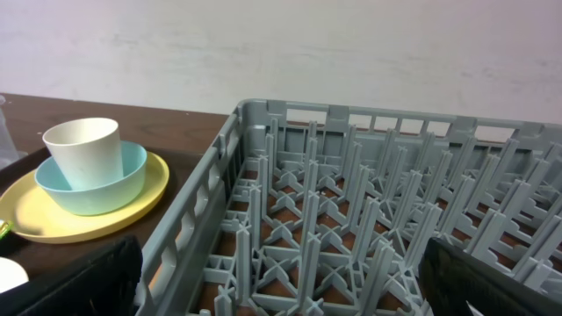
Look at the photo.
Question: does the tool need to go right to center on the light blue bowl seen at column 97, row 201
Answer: no

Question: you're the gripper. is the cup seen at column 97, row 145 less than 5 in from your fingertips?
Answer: no

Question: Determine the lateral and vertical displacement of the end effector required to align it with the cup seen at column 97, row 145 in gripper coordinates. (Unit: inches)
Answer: left 7.9 in / down 1.8 in

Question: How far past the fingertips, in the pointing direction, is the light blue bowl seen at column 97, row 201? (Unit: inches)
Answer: 7.6 in

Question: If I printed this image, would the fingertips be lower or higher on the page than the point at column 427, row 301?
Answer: higher

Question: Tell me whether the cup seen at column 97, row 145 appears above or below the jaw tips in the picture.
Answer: above

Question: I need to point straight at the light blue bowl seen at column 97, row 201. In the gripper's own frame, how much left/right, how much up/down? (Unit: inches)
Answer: left 8.0 in / down 4.2 in

